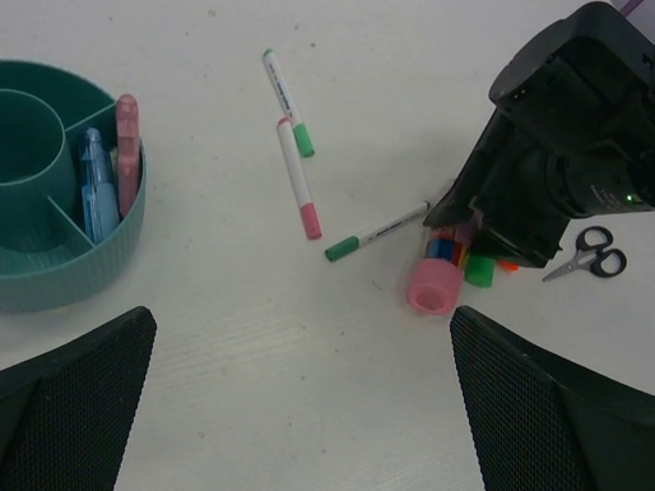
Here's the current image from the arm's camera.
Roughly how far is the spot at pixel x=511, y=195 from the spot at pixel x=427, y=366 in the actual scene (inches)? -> 6.3 in
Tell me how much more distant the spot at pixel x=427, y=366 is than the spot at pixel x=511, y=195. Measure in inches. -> 2.3 in
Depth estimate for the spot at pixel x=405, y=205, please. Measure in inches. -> 19.1 in
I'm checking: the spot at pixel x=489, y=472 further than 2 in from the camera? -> yes
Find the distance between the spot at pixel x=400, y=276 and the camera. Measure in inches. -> 17.7 in
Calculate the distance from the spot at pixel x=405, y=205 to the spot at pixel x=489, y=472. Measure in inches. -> 15.0 in
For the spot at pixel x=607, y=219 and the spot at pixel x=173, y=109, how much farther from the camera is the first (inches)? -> 4.7 in
